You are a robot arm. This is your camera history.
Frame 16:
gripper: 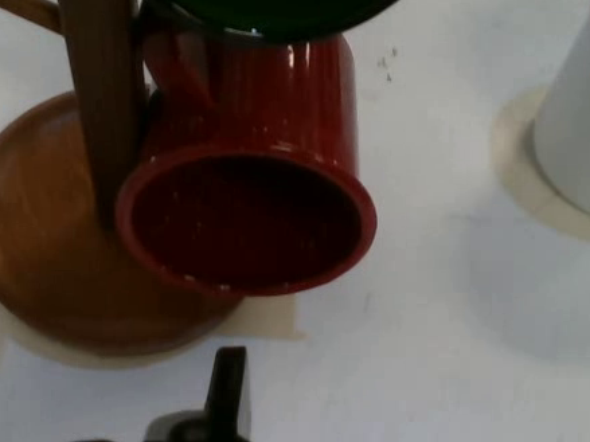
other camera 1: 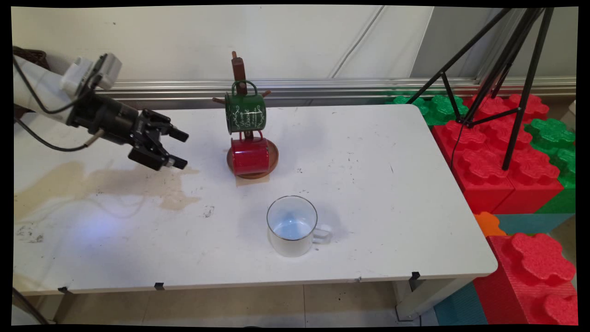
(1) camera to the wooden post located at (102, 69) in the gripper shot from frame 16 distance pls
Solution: 286 millimeters
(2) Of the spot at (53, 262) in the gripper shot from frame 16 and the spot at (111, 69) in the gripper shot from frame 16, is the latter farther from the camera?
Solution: No
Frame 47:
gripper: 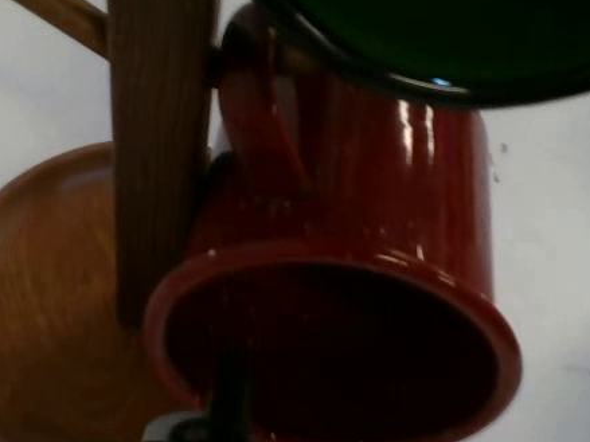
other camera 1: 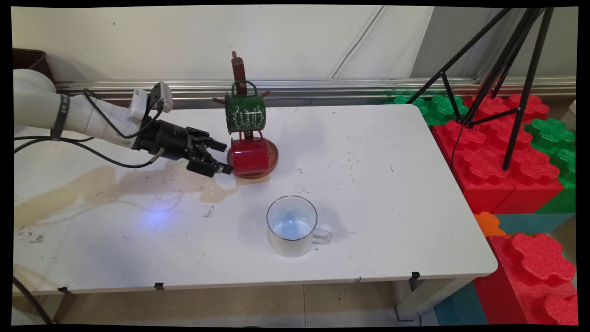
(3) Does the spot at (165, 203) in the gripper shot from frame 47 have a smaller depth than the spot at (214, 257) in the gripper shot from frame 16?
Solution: Yes
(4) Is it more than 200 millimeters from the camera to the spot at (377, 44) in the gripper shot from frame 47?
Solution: No
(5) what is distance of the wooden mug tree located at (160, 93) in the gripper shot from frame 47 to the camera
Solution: 192 millimeters
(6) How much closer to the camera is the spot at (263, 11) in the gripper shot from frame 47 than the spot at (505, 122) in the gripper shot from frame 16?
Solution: 329 millimeters
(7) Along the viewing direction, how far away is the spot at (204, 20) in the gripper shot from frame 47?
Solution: 178 millimeters
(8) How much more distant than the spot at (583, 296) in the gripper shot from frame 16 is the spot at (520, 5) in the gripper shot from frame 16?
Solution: 102 millimeters
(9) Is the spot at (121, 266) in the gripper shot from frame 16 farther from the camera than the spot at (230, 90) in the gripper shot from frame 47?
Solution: Yes
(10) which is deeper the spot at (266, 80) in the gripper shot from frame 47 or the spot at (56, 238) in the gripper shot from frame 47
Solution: The spot at (56, 238) in the gripper shot from frame 47
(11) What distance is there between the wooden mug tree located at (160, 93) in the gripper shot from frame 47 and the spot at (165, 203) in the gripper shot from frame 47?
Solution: 42 millimeters
